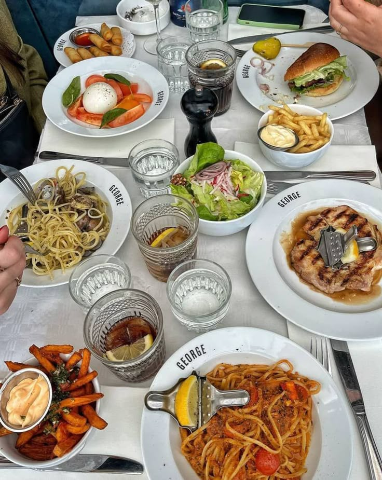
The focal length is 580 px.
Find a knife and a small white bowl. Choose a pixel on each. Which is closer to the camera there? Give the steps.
Knife: at (320, 175), depth ≈ 93.7 cm
Small white bowl: at (235, 222), depth ≈ 84.7 cm
Depths: 84.7 < 93.7
Closer to the camera: small white bowl
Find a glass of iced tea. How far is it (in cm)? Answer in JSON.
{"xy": [127, 334], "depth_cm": 78.0}
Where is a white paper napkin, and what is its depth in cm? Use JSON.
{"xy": [104, 144], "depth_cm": 102.7}
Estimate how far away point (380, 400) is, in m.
0.745
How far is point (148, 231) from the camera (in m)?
0.859
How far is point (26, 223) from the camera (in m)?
0.914
